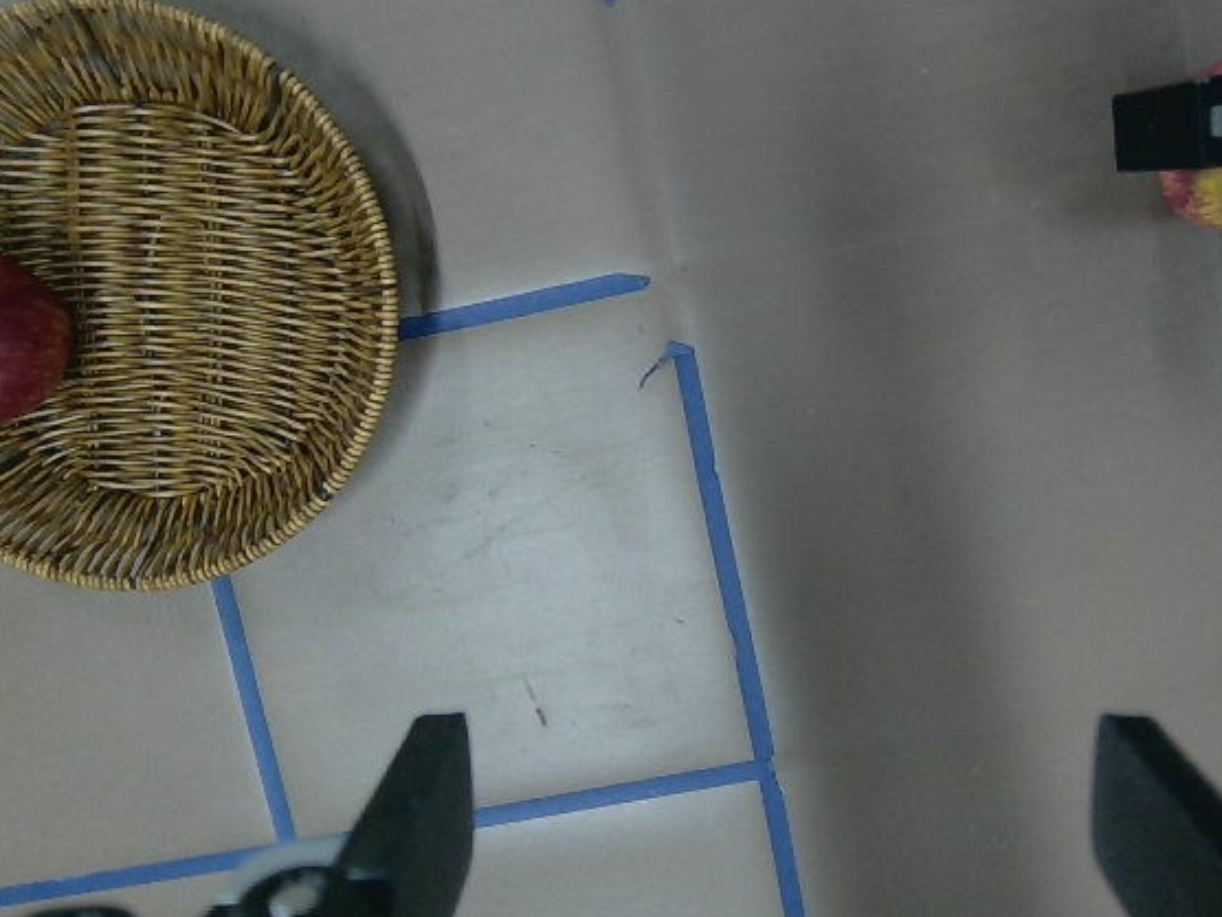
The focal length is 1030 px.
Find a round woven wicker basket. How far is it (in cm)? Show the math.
Location: (154, 166)
Endpoints: (182, 12), (182, 583)
Apparent size = 583 − 12 = 571 px
Actual size ≈ 23.9 cm
Depth = focal length × actual size ÷ apparent size = 1030 × 23.9 ÷ 571 = 43.1 cm
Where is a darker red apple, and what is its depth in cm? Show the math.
Location: (18, 319)
Endpoints: (18, 264), (18, 414)
Apparent size = 414 − 264 = 150 px
Actual size ≈ 6.4 cm
Depth = focal length × actual size ÷ apparent size = 1030 × 6.4 ÷ 150 = 43.9 cm
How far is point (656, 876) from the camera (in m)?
0.498
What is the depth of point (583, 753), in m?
0.491
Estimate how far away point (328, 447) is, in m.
0.452
